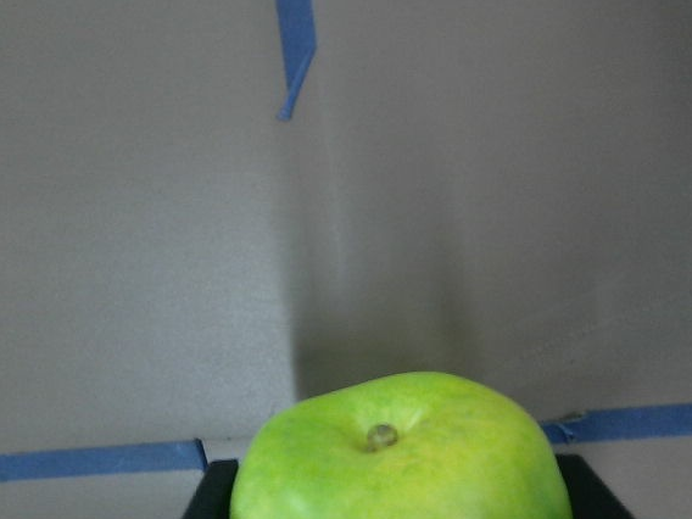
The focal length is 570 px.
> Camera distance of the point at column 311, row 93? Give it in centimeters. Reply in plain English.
Seen from the camera, the point at column 311, row 93 lies at a depth of 16.1 cm.
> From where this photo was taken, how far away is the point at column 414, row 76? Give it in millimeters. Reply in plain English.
The point at column 414, row 76 appears at a camera distance of 156 mm.
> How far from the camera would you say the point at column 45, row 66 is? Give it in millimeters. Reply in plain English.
From the viewpoint of this photo, the point at column 45, row 66 is 170 mm away.
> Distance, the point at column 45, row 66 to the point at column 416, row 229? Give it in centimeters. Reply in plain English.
The distance separating the point at column 45, row 66 and the point at column 416, row 229 is roughly 12.0 cm.
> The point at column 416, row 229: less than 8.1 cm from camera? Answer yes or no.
no
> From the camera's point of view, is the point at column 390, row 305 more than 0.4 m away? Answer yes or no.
no
